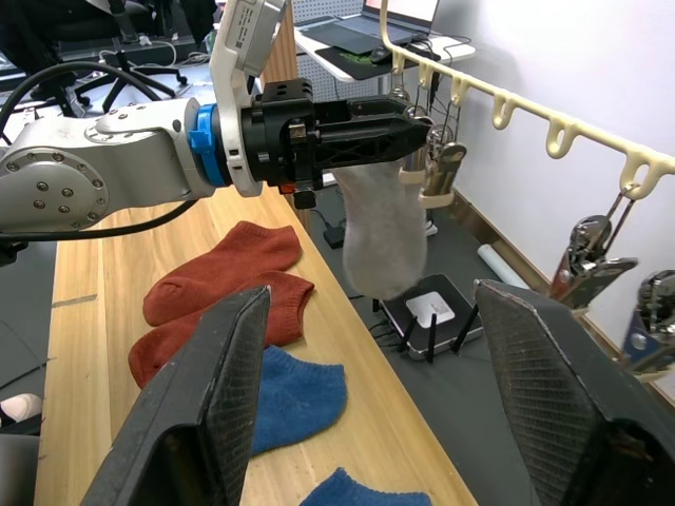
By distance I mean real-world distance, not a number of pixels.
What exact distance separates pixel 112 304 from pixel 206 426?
0.444 m

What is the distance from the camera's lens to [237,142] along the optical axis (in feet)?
0.778

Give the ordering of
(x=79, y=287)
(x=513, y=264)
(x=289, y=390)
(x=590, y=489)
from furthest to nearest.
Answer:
(x=513, y=264) > (x=79, y=287) > (x=289, y=390) > (x=590, y=489)

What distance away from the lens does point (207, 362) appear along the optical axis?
0.069m

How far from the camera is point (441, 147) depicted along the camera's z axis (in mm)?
261

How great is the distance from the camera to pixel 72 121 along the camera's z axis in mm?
243

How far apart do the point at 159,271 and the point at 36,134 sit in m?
0.267

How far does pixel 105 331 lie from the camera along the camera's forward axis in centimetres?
41.4

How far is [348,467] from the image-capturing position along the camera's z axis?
0.314 m

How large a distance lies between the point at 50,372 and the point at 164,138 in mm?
282

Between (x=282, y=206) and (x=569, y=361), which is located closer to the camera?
(x=569, y=361)

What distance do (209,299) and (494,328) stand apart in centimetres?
37.9

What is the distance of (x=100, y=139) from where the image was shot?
8.98 inches

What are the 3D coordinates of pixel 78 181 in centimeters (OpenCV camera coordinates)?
(-14.7, -3.9, 23.2)

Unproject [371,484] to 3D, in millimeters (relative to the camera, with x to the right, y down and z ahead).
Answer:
(26, 173, 304)

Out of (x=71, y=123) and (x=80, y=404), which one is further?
(x=80, y=404)

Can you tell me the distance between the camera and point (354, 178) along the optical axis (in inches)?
11.33

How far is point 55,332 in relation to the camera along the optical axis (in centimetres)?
41.3

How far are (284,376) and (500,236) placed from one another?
44.03 inches

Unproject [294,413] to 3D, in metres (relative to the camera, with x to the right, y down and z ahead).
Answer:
(-0.035, 0.135, 0.341)

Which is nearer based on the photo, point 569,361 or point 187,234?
point 569,361

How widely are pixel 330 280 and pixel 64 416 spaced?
0.899 ft

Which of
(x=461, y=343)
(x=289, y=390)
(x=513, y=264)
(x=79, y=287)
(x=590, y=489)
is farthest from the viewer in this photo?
(x=513, y=264)
